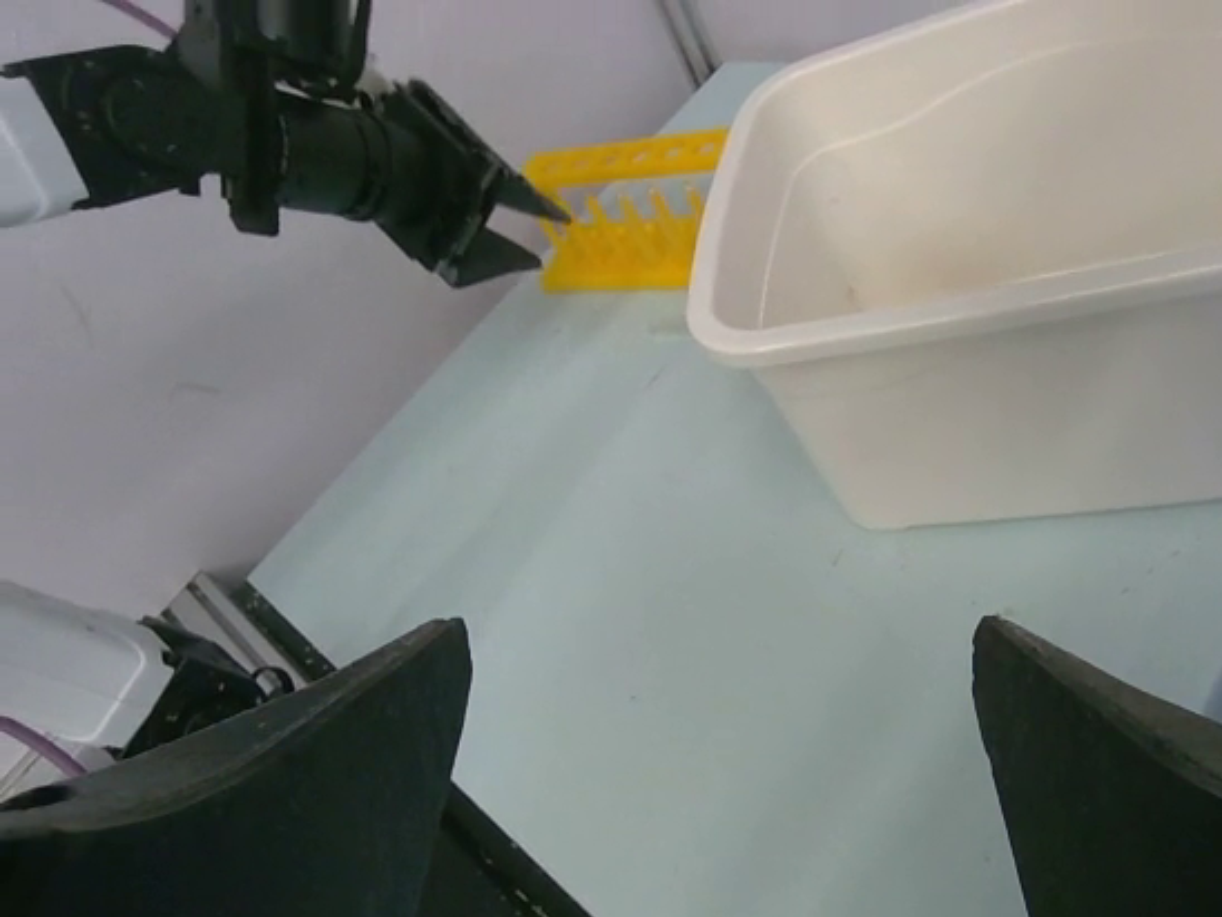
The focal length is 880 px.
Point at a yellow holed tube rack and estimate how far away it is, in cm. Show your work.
Location: (632, 239)
Edge pixels: (625, 144), (641, 288)
Size in the image = √((641 - 625)² + (288 - 144)²) = 145 px
True size ≈ 11.3 cm
Distance = focal length · true size / size in the image = 880 · 11.3 / 145 = 68.6 cm
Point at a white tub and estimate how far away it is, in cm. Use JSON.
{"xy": [1042, 255], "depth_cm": 54.8}
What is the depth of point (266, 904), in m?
0.09
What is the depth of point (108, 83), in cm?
36.2
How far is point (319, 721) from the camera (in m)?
0.10
